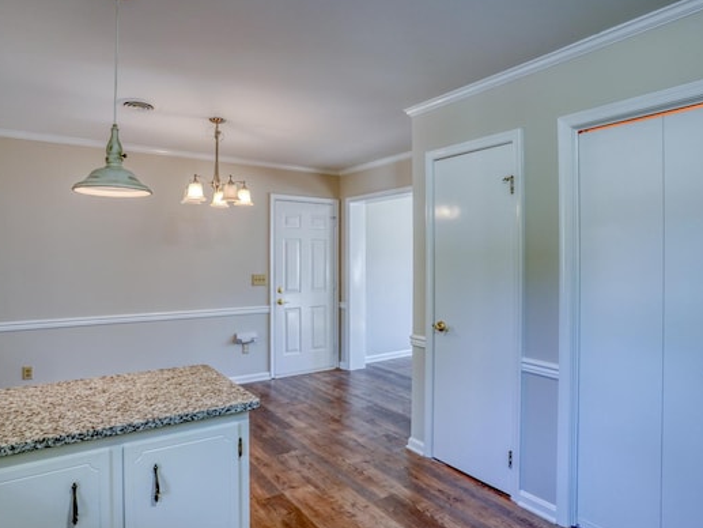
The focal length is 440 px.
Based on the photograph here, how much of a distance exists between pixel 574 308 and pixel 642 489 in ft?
2.95

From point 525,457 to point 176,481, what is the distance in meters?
1.97

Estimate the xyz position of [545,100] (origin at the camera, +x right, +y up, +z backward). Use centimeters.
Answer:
(109, 93, -253)

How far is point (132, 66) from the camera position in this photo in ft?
8.08

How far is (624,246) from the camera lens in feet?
7.45

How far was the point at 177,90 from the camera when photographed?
112 inches

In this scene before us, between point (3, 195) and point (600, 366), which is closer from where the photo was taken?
point (600, 366)

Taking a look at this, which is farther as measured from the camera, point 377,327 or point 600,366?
point 377,327

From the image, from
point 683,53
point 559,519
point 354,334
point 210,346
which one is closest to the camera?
point 683,53

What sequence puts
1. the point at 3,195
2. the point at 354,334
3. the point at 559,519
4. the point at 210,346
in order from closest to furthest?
the point at 559,519
the point at 3,195
the point at 210,346
the point at 354,334

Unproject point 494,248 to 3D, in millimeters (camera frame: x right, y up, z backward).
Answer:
(887, 99, -2803)

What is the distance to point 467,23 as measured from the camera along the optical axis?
6.91ft

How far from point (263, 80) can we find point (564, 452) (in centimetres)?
276

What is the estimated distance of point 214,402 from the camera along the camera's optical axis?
1.69 metres

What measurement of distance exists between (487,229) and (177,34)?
208 centimetres

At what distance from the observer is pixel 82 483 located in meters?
1.43

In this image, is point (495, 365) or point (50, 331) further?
point (50, 331)

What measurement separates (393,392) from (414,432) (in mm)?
1434

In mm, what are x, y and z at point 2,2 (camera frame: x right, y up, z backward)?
(-1509, 1130, -1814)

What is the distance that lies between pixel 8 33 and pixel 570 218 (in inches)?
119

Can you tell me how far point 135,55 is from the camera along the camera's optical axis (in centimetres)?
233

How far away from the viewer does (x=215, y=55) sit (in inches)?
92.9

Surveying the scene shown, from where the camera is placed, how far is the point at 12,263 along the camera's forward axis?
12.2 feet
